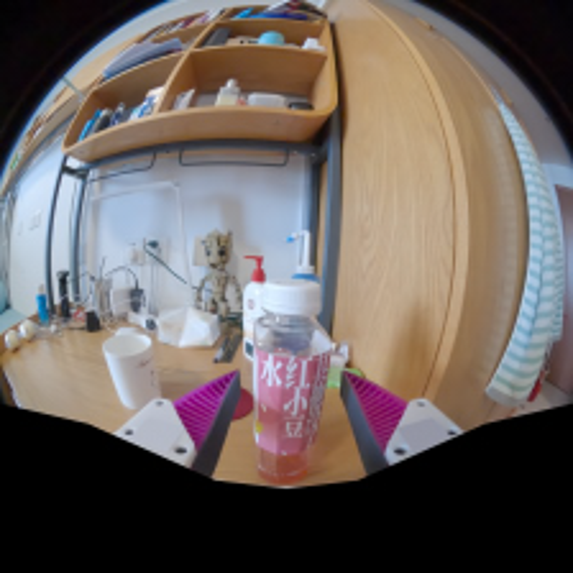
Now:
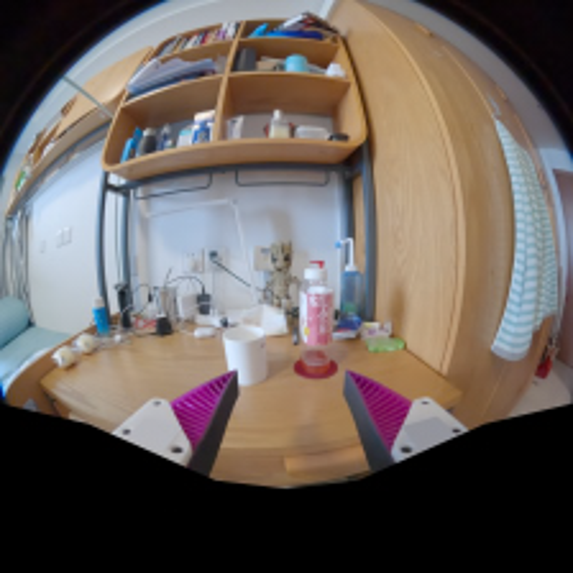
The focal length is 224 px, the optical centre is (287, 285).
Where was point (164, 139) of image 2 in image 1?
[116, 118]
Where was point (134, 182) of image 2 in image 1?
[87, 165]
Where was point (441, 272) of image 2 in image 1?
[424, 281]
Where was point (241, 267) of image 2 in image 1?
[179, 260]
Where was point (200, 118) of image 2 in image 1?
[153, 94]
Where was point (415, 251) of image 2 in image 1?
[387, 249]
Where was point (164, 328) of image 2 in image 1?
[93, 323]
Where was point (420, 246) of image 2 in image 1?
[395, 241]
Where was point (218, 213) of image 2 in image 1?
[163, 198]
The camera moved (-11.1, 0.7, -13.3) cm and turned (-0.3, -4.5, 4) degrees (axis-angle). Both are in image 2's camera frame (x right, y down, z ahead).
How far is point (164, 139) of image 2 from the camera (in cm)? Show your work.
In image 1: (116, 118)
Lens distortion: too large to triangulate
Depth by eye ≈ 48.2 cm
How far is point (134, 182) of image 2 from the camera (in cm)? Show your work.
In image 1: (87, 165)
Lens distortion: too large to triangulate
Depth by eye ≈ 56.8 cm
